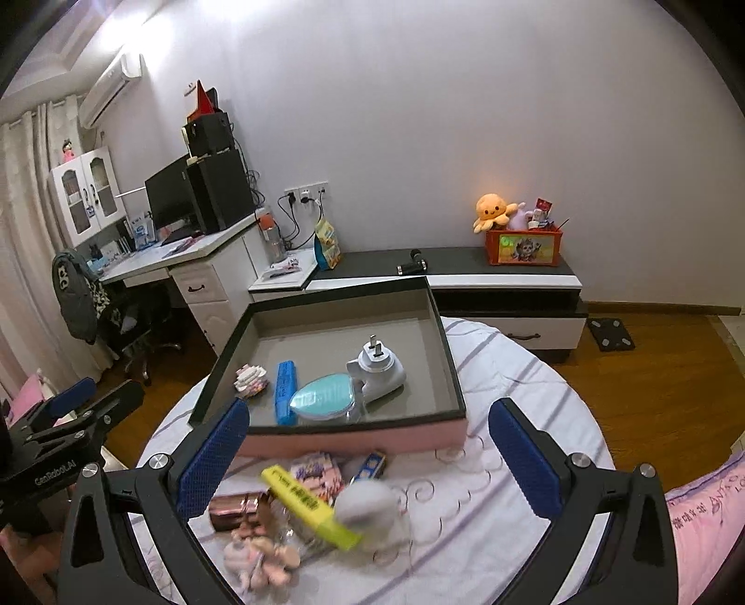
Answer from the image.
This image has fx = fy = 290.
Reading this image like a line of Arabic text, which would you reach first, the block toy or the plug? the plug
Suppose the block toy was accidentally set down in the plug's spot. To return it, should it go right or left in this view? left
